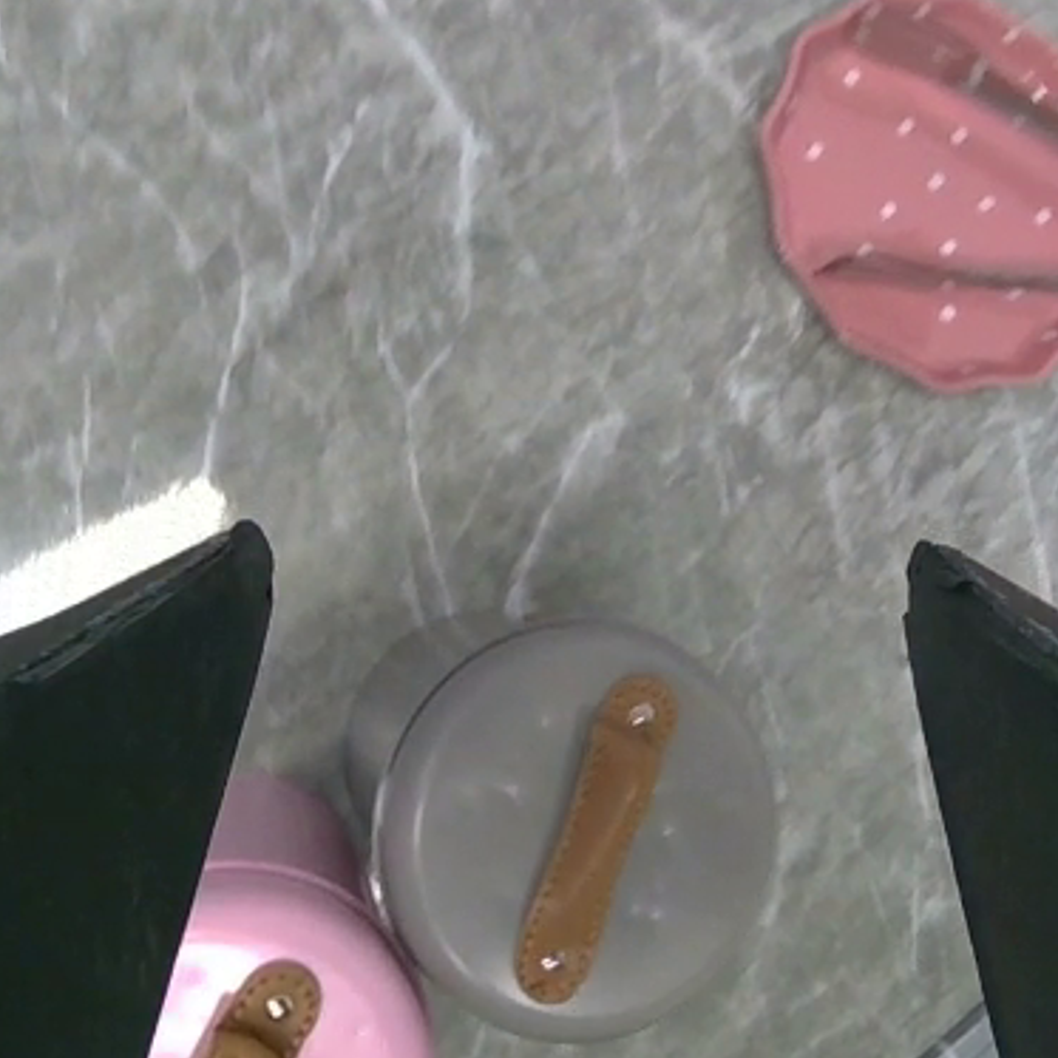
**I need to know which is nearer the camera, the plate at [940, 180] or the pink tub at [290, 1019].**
Should be the pink tub.

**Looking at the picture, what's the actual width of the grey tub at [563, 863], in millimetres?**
Maybe 109 millimetres.

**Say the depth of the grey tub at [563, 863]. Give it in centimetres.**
Roughly 27.5 centimetres from the viewpoint.

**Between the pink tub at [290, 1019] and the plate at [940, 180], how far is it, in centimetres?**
Looks like 44.1 centimetres.

